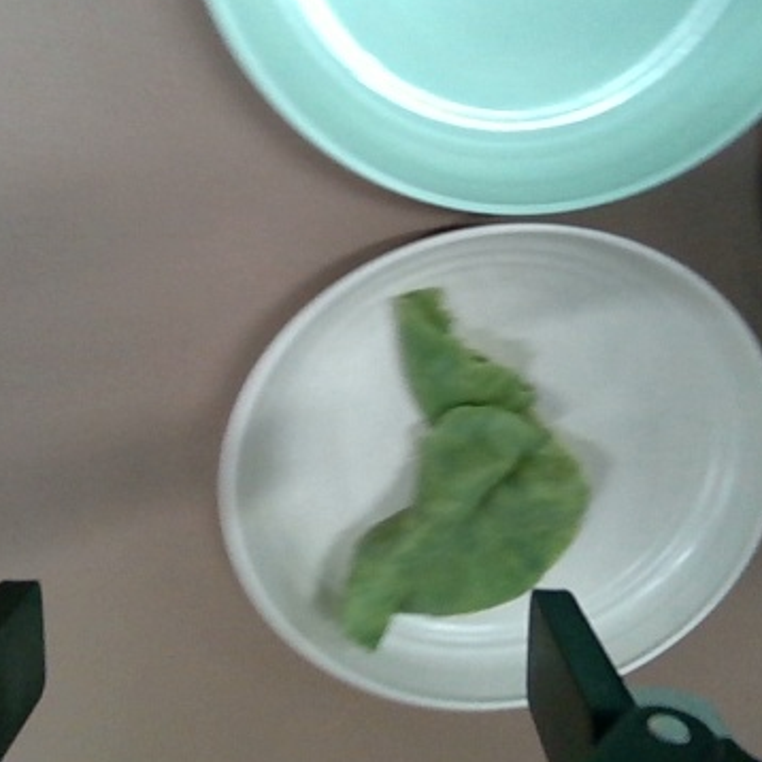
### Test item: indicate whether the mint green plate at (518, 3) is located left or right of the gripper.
right

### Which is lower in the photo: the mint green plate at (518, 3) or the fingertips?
The fingertips.

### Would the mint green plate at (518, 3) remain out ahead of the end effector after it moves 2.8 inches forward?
Yes.

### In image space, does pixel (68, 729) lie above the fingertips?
No.

